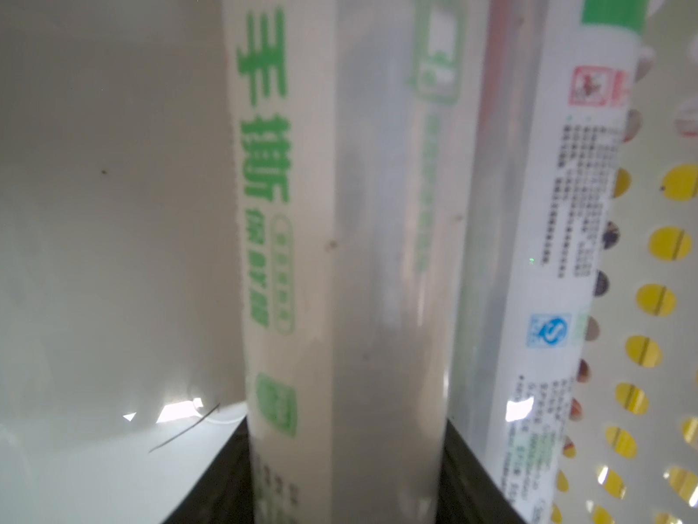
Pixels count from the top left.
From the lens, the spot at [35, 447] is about 8.8 cm away.
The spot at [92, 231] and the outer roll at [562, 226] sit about 12.1 cm from each other.
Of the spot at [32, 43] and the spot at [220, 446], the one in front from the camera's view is the spot at [32, 43].
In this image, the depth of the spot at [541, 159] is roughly 6.6 cm.
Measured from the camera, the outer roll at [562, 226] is 7.0 cm away.
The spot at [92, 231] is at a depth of 7.8 cm.
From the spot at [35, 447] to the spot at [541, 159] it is 15.9 cm.
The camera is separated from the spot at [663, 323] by 8.1 cm.
